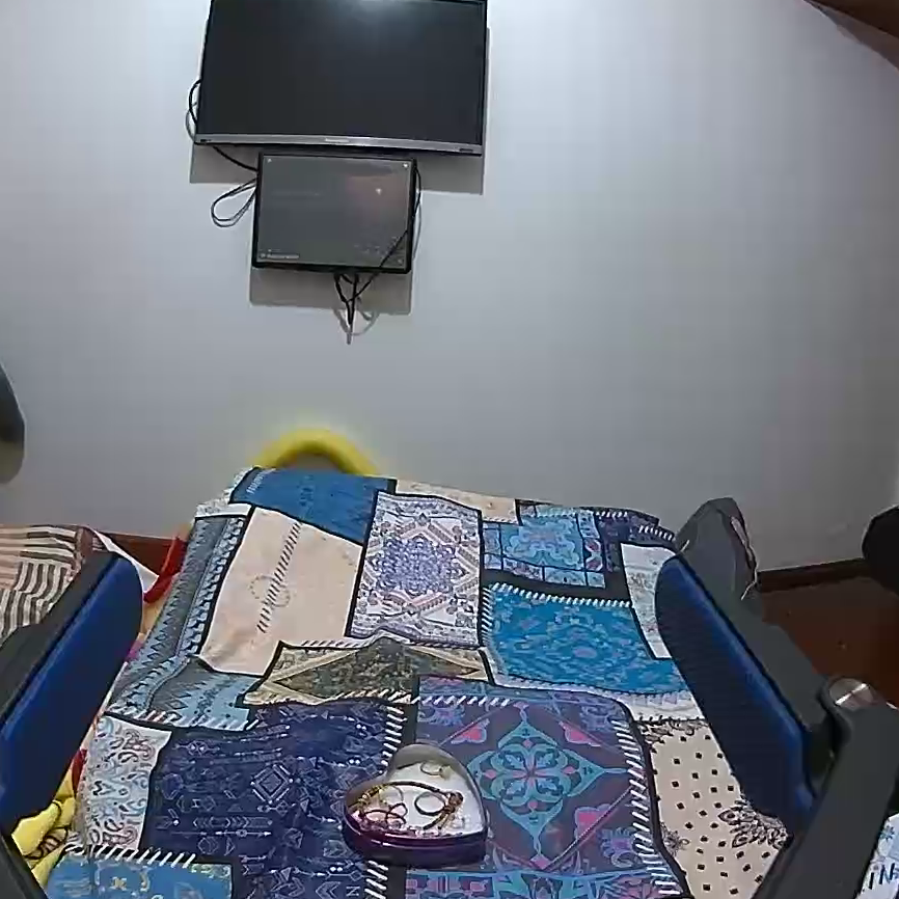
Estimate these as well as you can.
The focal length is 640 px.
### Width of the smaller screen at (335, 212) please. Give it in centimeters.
40.2 centimeters.

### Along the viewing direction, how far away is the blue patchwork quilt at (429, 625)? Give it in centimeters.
77.1 centimeters.

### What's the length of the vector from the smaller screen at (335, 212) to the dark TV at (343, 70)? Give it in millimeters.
373 millimeters.

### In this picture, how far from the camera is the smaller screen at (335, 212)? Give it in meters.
1.519 meters.

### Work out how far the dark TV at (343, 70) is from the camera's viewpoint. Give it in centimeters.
146.9 centimeters.

